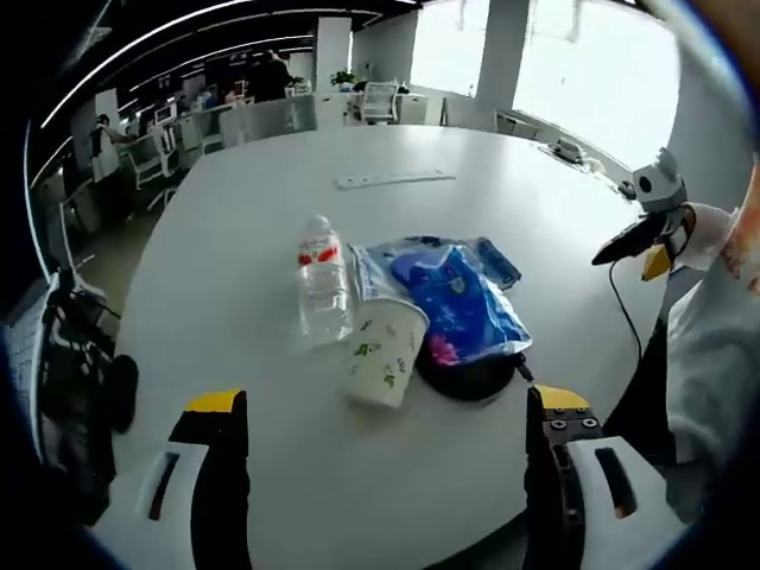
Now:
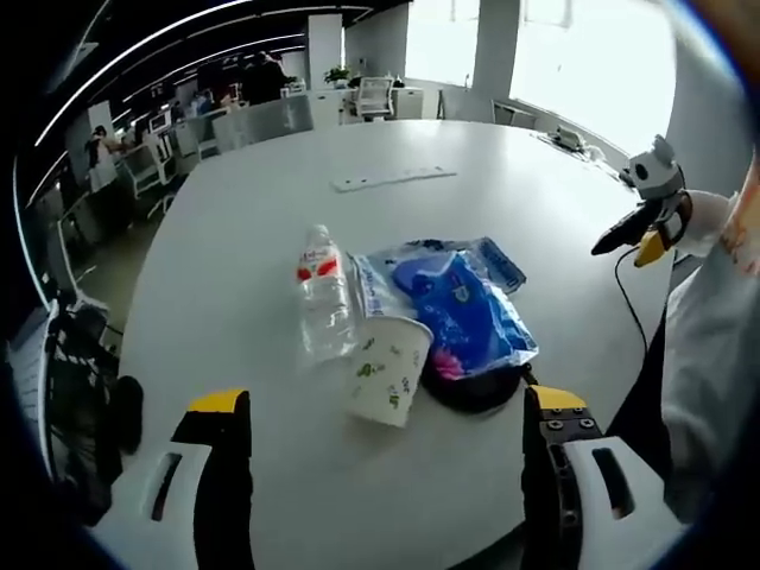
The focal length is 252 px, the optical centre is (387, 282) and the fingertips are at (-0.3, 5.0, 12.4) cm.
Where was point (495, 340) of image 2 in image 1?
[489, 329]
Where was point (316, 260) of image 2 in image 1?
[317, 247]
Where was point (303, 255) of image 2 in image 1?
[304, 243]
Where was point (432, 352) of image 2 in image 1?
[428, 338]
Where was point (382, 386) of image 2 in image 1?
[378, 365]
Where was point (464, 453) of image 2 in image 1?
[459, 439]
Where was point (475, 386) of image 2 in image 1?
[470, 373]
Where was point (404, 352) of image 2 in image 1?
[400, 333]
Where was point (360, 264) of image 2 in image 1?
[359, 254]
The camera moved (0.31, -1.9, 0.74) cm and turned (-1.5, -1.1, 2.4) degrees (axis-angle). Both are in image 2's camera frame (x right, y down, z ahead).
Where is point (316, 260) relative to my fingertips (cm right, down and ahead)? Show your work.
Match in image 1: (317, 247)
Lens distortion: small
Corrected for the turn = (317, 247) rotated by (1.5, 1.1, -2.4) degrees = (320, 243)
Shift in y = 243 - 260 = -17 px
Pixels from centre = 243 - 282 = -39 px
Depth = (focal length * move down - pixels from centre * move ahead) / shift = (252 * (-1.9) - (-39) * 0.74) / (-17) = (-478.8 - (-28.86)) / (-17) = -449.94 / (-17) = 26.5 cm
Right of the camera: about -7.7 cm
Down from the camera: about -2.3 cm
Offset = (right, down, depth) - fingertips = (-7.7, -2.3, 26.5) - (-0.3, 5.0, 12.4) = (-7.4, -7.3, 14.1) cm
Would closing now pinch that exact spot? no
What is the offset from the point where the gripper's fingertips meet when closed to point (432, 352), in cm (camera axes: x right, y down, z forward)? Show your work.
Match in image 1: (428, 338)
Lens distortion: small
Corrected for the turn = (428, 338) rotated by (1.5, 1.1, -2.4) degrees = (435, 329)
Shift in y = 329 - 352 = -23 px
Pixels from centre = 329 - 282 = 47 px
Depth = (focal length * move down - pixels from centre * move ahead) / shift = (252 * (-1.9) - 47 * 0.74) / (-23) = (-478.8 - 34.78) / (-23) = -513.58 / (-23) = 22.3 cm
Right of the camera: about 4.2 cm
Down from the camera: about 6.4 cm
Offset = (right, down, depth) - fingertips = (4.2, 6.4, 22.3) - (-0.3, 5.0, 12.4) = (4.5, 1.4, 9.9) cm
Would closing now pinch that exact spot? no
